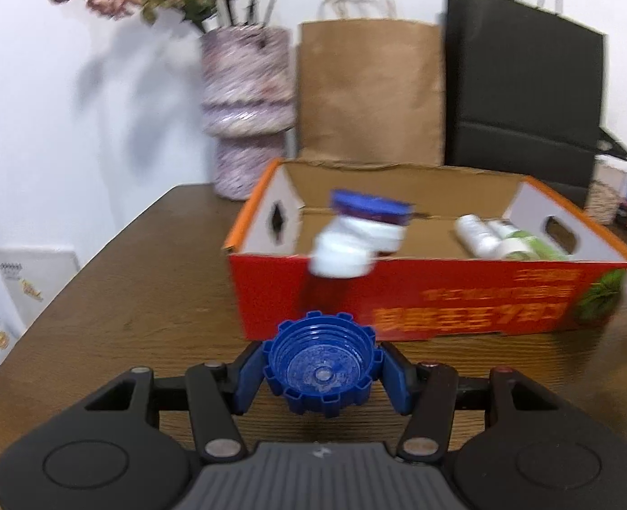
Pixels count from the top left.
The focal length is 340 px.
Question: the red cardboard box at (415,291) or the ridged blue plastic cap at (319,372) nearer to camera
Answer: the ridged blue plastic cap

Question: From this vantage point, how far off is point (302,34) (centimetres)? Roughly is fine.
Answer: 42 centimetres

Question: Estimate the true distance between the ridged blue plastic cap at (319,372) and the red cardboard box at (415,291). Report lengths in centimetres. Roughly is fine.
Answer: 9 centimetres

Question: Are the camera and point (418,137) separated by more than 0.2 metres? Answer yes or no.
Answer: yes

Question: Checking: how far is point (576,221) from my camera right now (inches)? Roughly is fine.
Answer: 11 inches

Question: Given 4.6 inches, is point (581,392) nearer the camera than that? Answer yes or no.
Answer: no

